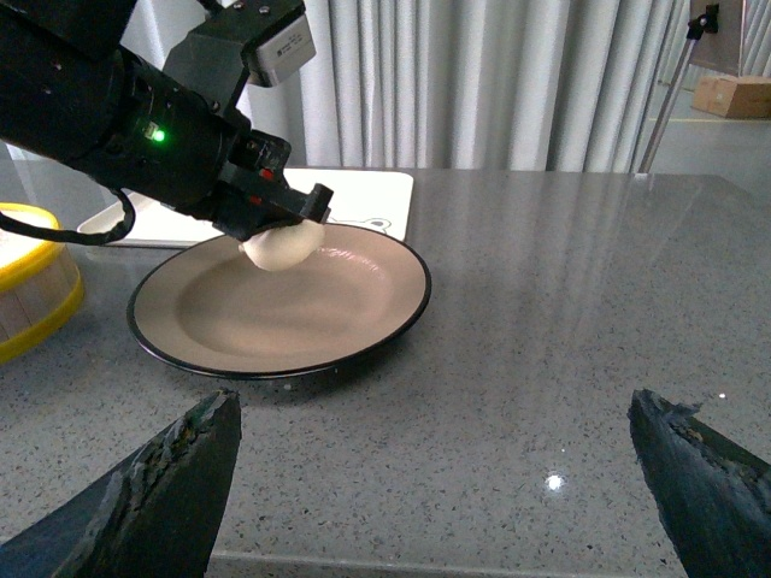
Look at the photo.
* **the plate at (363, 313) approach depth from the jaw tips:** 24.5 centimeters
* **the bun at (282, 246) side-to-side offset from the jaws:** left 7.5 centimeters
* **the plate at (363, 313) side-to-side offset from the jaws:** left 2.7 centimeters
* **fingertips to the bun at (282, 246) along approach axis:** 20.5 centimeters
